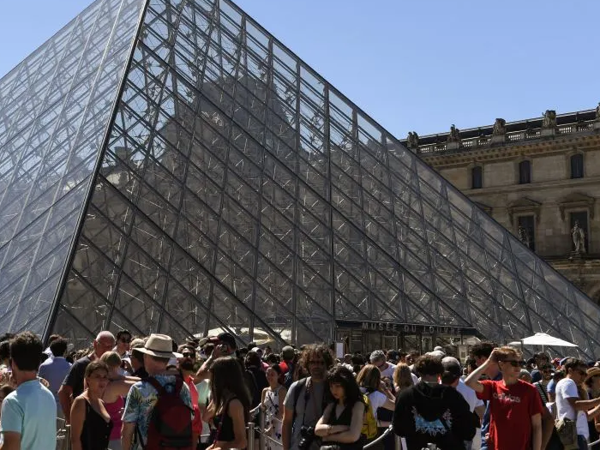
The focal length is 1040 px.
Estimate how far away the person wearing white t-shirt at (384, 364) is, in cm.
1000.4
